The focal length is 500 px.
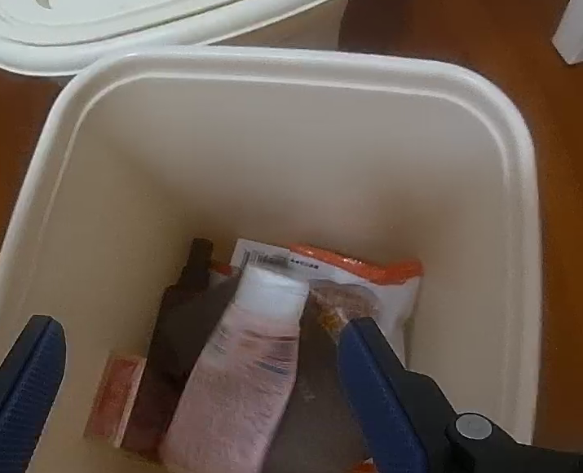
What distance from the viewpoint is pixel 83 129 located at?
206 mm

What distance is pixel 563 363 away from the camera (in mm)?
416

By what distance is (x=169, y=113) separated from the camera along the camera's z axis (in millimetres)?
233

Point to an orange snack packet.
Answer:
(356, 279)

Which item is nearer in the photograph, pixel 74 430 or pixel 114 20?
pixel 74 430

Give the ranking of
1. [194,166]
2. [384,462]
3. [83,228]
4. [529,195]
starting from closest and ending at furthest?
[384,462]
[529,195]
[83,228]
[194,166]

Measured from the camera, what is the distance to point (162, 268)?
0.310 metres

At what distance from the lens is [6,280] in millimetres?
169

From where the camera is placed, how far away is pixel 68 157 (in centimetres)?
19.9

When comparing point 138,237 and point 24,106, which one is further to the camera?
point 24,106

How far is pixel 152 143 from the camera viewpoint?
25.1 cm

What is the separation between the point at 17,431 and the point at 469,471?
0.077 m

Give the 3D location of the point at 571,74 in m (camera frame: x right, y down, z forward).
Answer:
(0.347, -0.184, 0.529)

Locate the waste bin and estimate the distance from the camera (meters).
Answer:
(287, 83), 0.206 meters

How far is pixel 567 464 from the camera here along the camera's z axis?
0.075 meters

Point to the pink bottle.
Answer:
[246, 385]

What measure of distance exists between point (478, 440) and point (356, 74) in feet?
0.517

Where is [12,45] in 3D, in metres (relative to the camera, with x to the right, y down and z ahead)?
(-0.194, -0.135, 0.303)

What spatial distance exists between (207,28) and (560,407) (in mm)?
429

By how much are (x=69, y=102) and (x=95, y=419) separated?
6.37 inches
